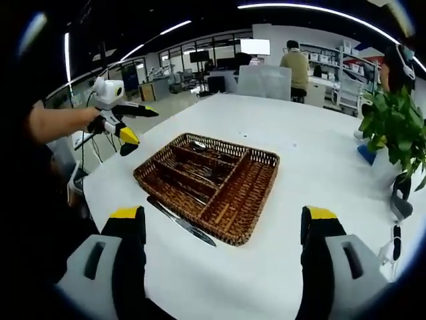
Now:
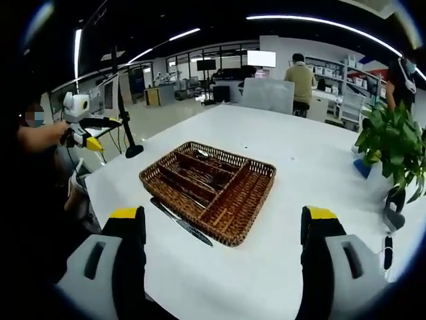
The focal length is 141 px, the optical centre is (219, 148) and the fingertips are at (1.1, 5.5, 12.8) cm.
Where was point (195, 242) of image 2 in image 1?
[197, 242]
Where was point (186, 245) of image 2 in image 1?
[188, 245]
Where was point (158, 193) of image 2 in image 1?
[154, 191]
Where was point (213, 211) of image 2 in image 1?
[214, 208]
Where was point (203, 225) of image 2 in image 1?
[203, 224]
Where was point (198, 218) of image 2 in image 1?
[198, 217]
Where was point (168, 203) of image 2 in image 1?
[165, 201]
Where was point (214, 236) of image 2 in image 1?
[217, 235]
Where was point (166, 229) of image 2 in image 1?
[166, 229]
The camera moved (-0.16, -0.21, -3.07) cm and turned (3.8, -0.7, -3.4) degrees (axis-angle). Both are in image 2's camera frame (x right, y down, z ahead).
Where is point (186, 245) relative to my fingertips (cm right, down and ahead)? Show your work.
Match in image 1: (188, 245)
Lens distortion: significant, but it mostly cancels in the depth
With the camera's turn undone = (188, 245) rotated by (-3.8, 0.7, 3.4) degrees = (182, 257)
Shift in y = 257 - 245 = 12 px
Pixels from centre = 257 - 148 = 109 px
Depth = (focal length · move down - pixels from centre · move ahead) / shift = (141 · (-0.21) - 109 · (-3.07)) / 12 = (-29.61 - (-334.63)) / 12 = 305.02 / 12 = 25.4 cm
Right of the camera ≈ -7.4 cm
Down from the camera ≈ 21.6 cm
From the fingertips = (right, down, depth) - fingertips = (-7.4, 21.6, 25.4) - (1.1, 5.5, 12.8) = (-8.5, 16.1, 12.6) cm
Would closing now pinch that exact spot? no
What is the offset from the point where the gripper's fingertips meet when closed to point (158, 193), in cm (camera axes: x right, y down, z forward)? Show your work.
Match in image 1: (154, 191)
Lens distortion: too large to triangulate
Estimated depth ≈ 32.5 cm
Right of the camera ≈ -15.7 cm
Down from the camera ≈ 11.3 cm
From the fingertips = (right, down, depth) - fingertips = (-15.7, 11.3, 32.5) - (1.1, 5.5, 12.8) = (-16.8, 5.8, 19.7) cm
Would closing now pinch that exact spot? no
